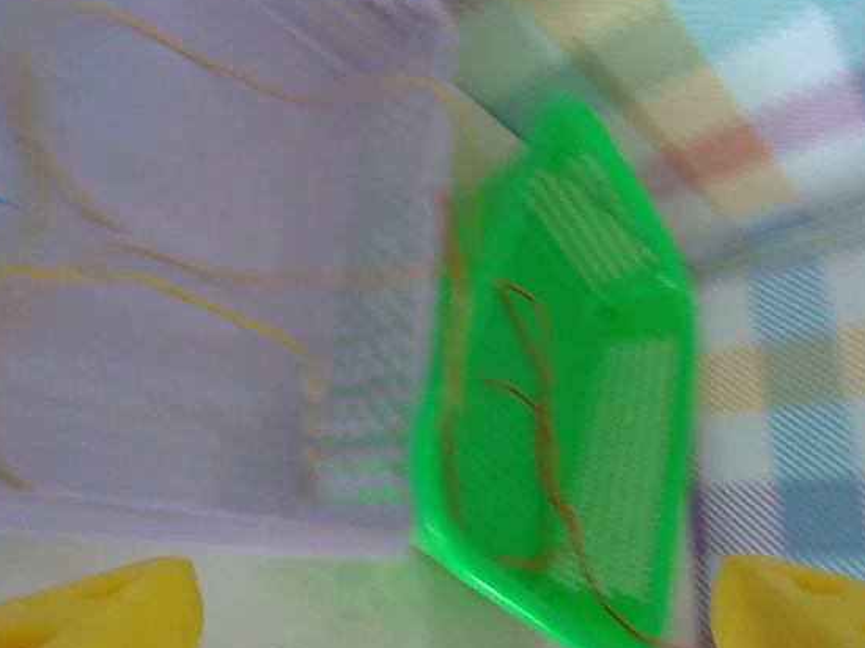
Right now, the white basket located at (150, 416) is 9 in from the gripper tips.
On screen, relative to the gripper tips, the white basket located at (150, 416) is higher.
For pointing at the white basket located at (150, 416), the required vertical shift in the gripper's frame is down.
